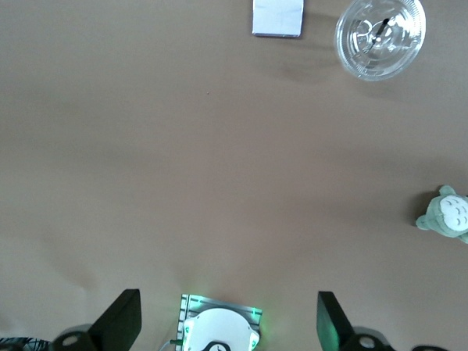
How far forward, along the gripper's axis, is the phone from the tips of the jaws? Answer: 325 millimetres.
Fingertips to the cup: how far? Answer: 334 millimetres.
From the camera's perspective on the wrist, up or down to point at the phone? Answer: Up.
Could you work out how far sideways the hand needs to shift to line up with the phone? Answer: Right by 53 millimetres.
